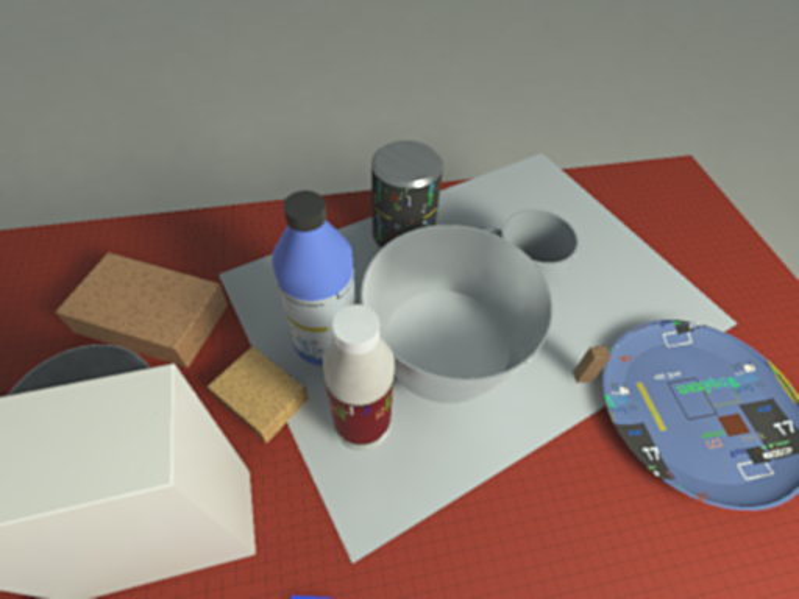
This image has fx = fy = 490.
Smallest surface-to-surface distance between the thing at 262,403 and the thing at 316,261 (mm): 27
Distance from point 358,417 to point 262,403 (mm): 106
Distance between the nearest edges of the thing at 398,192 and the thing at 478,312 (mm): 39
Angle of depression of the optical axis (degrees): 54
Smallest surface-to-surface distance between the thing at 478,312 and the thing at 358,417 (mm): 7
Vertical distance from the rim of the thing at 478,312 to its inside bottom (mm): 80
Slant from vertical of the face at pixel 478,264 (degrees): 13
